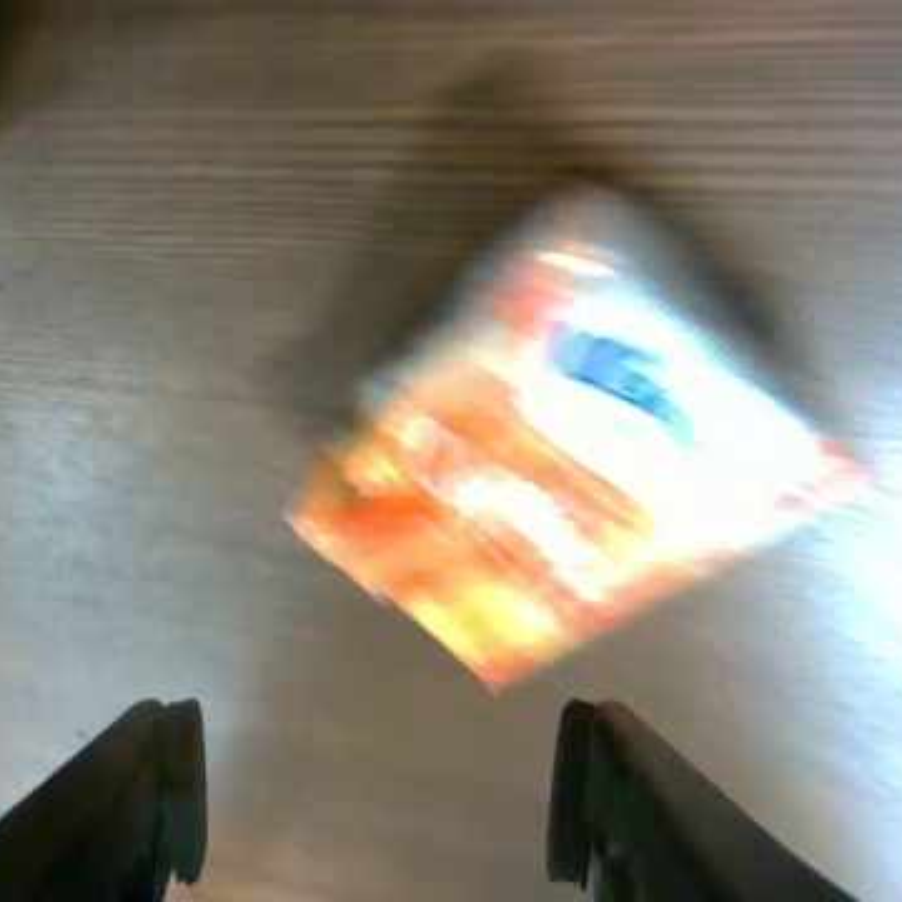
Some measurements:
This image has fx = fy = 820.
The orange tissue pack at (x=577, y=459) lies ahead of the gripper tips, along the gripper axis, by 3.2 cm.
Relative to where the gripper currently aims, the orange tissue pack at (x=577, y=459) lies 3.0 cm right and 2.2 cm up.
